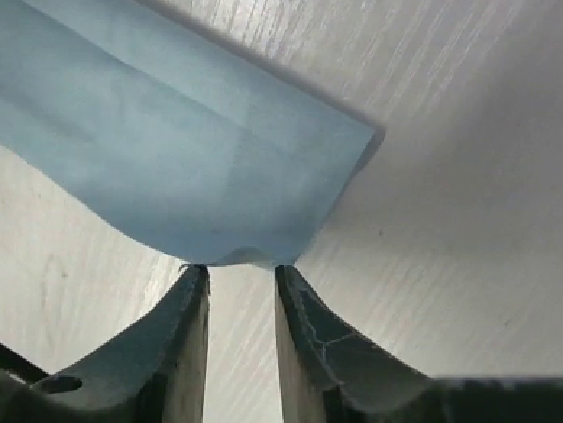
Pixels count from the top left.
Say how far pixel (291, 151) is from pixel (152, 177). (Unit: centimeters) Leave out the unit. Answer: 4.7
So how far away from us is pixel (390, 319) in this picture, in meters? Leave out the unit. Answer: 0.160
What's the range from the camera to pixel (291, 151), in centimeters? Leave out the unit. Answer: 14.6
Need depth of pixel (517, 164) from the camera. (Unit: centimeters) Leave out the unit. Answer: 12.7
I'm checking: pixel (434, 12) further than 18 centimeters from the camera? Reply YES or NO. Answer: NO
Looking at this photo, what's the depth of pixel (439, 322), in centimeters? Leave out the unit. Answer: 15.4
